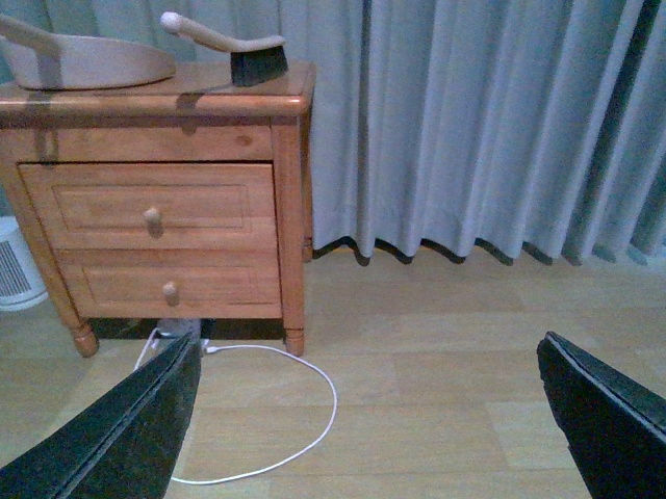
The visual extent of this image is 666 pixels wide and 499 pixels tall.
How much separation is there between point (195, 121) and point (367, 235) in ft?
2.185

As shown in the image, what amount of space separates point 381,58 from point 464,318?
606 mm

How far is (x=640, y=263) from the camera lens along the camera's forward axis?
116.2 centimetres

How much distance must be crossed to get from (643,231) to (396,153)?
809 mm

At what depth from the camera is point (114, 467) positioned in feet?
0.225

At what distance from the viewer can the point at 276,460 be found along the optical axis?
25.89 inches

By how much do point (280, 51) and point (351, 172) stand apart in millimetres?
476

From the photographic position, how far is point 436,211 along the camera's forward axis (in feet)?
3.852

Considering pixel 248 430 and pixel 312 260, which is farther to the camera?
pixel 312 260

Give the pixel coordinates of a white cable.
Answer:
[335,402]

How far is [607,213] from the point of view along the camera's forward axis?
46.77 inches

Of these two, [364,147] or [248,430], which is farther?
[364,147]

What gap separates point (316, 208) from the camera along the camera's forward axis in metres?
1.188

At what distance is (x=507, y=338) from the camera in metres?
0.897

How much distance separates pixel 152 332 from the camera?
0.848m

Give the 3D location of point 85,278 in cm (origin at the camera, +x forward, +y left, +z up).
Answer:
(70.2, 42.1, -4.1)

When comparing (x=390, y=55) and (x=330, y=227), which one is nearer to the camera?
(x=390, y=55)

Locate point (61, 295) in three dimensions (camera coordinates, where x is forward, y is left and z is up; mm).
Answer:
(720, 475, -73)
